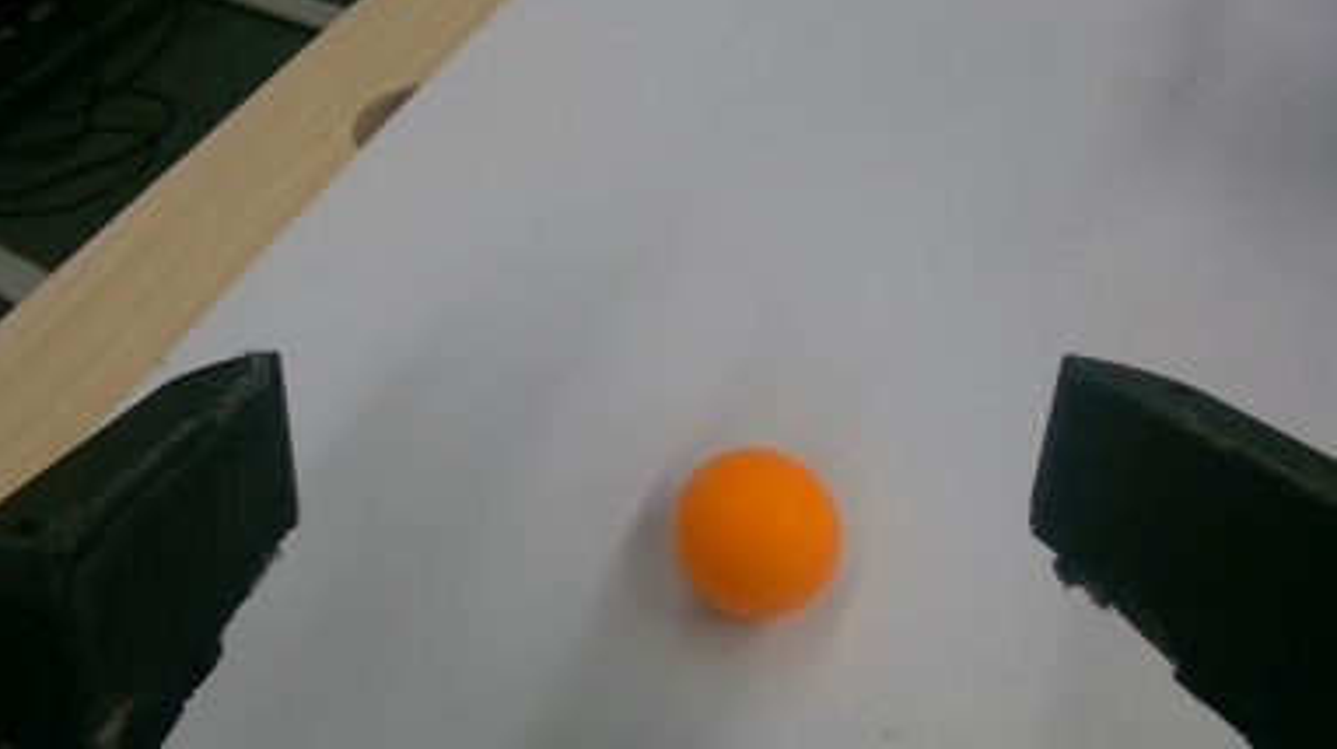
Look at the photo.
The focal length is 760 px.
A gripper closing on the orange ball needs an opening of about 4 cm.
